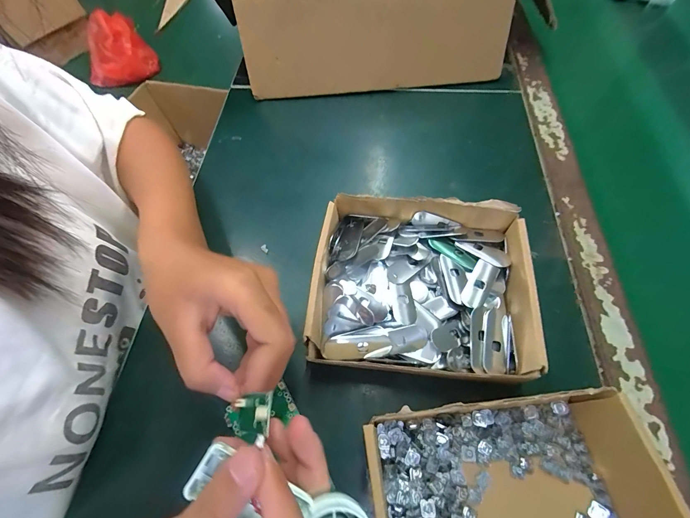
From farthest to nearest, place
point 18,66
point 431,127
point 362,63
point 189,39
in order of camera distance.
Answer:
point 189,39
point 362,63
point 431,127
point 18,66

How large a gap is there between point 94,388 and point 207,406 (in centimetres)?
10.5

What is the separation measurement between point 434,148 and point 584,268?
213 mm

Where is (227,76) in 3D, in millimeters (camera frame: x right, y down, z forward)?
(-661, -1028, 1758)

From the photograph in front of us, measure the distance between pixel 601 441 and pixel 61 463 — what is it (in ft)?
1.188

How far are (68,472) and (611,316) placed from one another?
0.432m

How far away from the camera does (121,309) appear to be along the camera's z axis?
0.879 ft

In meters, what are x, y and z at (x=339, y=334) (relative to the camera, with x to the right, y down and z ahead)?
(-0.004, 0.058, 0.240)

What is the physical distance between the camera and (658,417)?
0.232 m

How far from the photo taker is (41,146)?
0.229 m

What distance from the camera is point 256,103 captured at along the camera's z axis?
0.422m

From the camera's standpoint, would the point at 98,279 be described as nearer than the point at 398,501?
No

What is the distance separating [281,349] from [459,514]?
17.0 centimetres

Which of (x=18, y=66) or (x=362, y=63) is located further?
(x=362, y=63)

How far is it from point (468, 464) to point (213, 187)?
0.355 m

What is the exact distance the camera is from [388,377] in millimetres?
260

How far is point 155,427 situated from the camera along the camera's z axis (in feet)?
0.945

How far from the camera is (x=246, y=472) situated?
0.137m

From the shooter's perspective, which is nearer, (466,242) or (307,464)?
(307,464)

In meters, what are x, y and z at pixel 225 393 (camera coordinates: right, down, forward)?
(-0.068, 0.076, 0.176)

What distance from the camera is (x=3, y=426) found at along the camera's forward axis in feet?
0.572

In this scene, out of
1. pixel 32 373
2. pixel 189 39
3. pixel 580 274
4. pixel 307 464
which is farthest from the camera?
pixel 189 39

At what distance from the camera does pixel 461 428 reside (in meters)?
0.231
